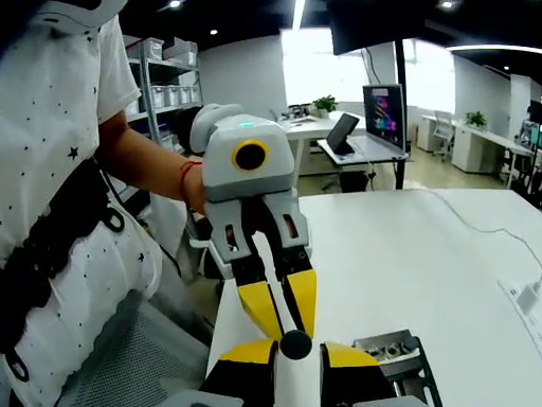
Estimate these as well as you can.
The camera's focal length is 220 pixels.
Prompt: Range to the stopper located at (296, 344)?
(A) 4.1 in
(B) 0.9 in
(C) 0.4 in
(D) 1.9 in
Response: A

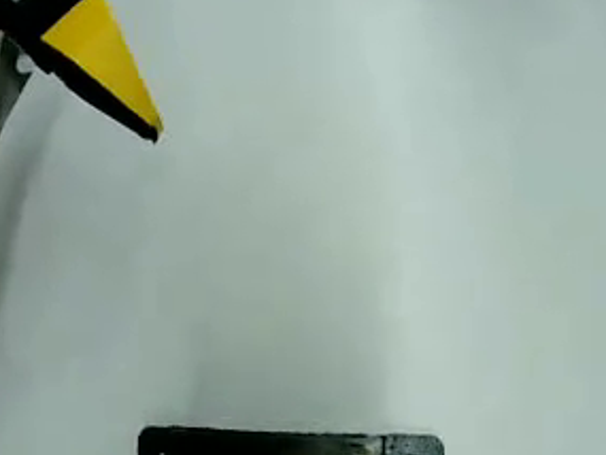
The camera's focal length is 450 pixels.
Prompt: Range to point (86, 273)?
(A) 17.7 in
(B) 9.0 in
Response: B

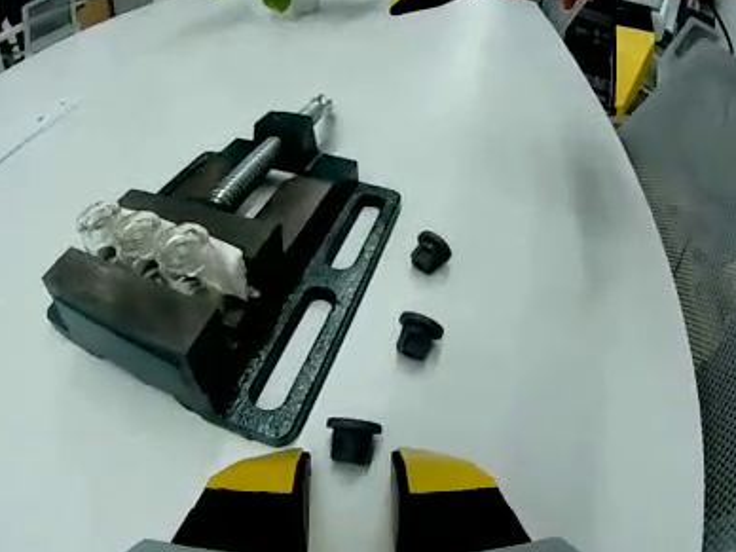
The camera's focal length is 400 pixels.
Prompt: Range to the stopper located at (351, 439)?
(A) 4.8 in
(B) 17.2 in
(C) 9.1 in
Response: A

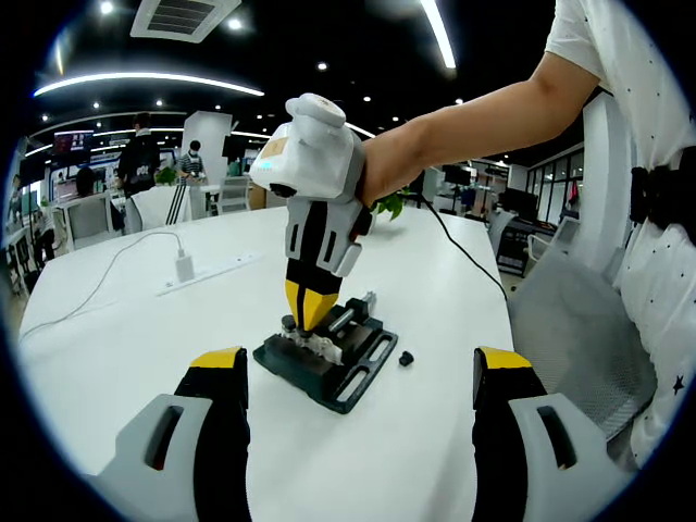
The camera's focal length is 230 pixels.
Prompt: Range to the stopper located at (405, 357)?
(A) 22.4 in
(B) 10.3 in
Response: B

